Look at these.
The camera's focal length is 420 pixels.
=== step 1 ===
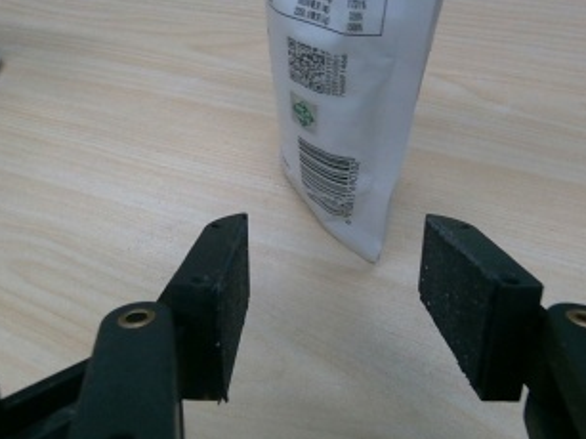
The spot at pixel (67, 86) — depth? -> About 10.1 inches.
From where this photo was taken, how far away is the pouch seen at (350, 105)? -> About 5.1 inches.
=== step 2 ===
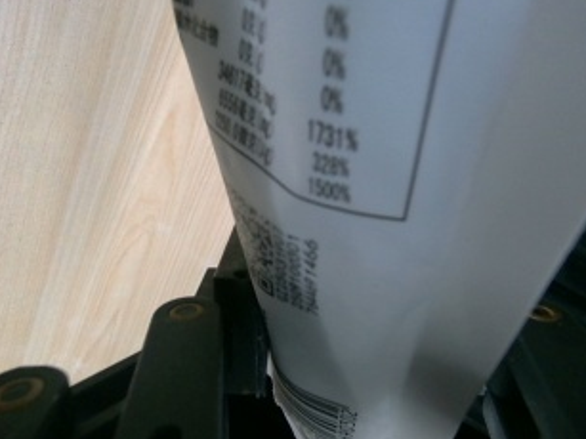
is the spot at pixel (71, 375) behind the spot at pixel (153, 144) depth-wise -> Yes.
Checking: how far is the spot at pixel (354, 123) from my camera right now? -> About 1.8 inches.
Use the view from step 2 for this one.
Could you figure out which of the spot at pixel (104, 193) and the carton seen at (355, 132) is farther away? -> The spot at pixel (104, 193).
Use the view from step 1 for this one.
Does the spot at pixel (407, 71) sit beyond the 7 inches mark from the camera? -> No.
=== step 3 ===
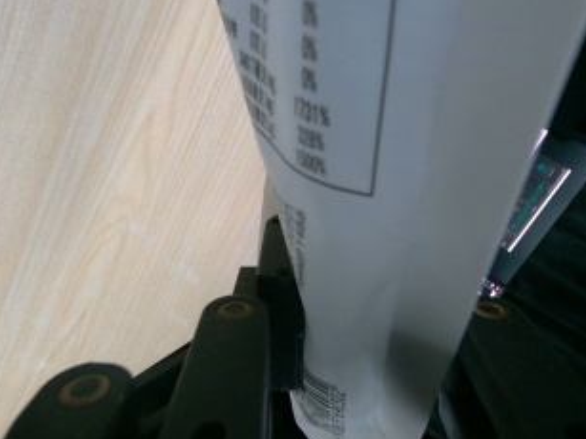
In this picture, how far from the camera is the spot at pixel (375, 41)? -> About 1.9 inches.
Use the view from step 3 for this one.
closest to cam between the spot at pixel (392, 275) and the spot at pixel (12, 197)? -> The spot at pixel (392, 275).
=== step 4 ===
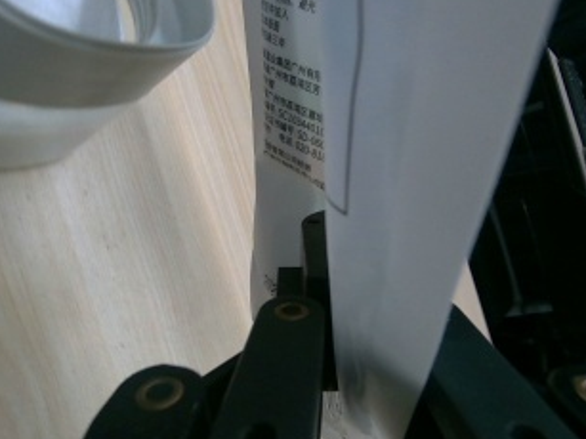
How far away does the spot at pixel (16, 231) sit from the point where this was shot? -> About 6.6 inches.
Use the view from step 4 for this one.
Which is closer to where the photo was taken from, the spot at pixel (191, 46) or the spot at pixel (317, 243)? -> The spot at pixel (317, 243).
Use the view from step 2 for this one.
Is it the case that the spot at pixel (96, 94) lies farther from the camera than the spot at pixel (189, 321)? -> Yes.
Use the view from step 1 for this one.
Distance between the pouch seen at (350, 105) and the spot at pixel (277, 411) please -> About 4.0 inches.
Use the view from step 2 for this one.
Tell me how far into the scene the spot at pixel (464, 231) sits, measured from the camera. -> About 2.0 inches.
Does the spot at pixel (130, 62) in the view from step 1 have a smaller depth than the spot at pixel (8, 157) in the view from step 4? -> No.
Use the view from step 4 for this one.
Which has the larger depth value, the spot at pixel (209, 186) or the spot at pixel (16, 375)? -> The spot at pixel (209, 186).
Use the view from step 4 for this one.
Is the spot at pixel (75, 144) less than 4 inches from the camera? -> No.
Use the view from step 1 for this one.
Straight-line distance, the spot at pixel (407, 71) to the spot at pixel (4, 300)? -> About 6.8 inches.
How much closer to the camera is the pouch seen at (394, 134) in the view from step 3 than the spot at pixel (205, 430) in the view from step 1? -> 3.2 inches.
